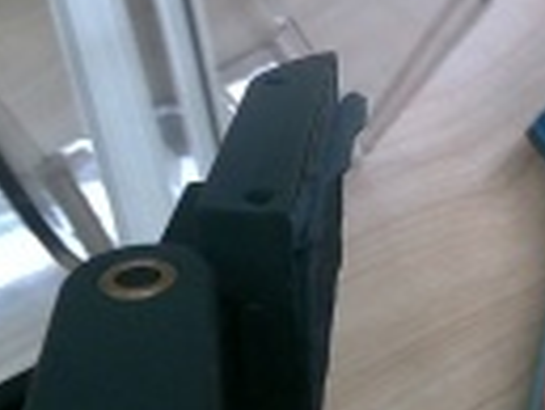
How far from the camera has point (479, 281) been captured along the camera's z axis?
0.882 ft

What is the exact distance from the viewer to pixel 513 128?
0.277 m

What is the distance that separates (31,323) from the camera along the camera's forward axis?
0.262m

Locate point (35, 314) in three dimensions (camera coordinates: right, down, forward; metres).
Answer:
(-0.063, 0.029, 0.262)

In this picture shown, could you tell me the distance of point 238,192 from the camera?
8.2cm

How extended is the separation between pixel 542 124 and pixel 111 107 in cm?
16.1

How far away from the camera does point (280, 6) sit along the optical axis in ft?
0.905

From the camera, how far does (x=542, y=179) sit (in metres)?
0.274

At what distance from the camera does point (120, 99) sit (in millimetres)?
120

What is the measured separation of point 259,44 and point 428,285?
8.7 cm

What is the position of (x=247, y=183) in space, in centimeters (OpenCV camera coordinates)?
(-0.2, -0.2, 8.3)

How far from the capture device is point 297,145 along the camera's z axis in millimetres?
89

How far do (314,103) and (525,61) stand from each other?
0.200 m

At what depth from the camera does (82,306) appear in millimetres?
74

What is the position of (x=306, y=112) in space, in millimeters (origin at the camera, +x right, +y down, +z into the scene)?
(4, -10, 96)
